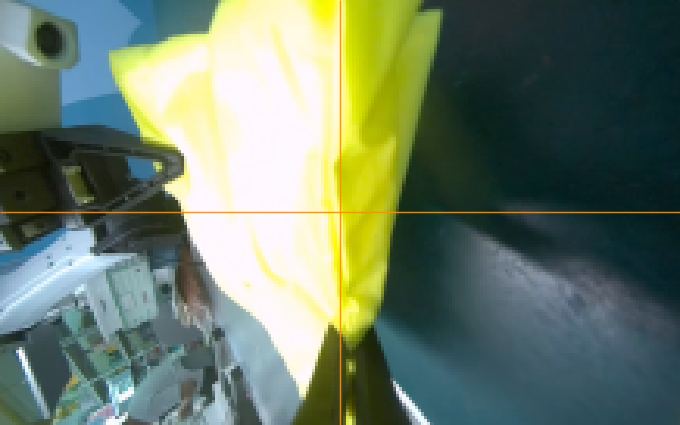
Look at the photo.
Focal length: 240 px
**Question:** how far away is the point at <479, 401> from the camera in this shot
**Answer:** 13.9 cm

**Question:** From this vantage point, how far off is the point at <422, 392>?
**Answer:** 16.8 cm

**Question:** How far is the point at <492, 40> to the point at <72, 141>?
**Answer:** 24.6 cm

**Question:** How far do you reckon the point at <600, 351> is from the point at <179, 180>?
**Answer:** 26.1 cm

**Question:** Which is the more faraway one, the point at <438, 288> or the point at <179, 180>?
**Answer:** The point at <179, 180>

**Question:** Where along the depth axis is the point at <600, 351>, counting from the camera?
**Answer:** 9.5 cm

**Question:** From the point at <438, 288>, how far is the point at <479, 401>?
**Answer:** 6.5 cm

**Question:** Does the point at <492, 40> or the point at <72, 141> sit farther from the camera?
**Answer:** The point at <72, 141>

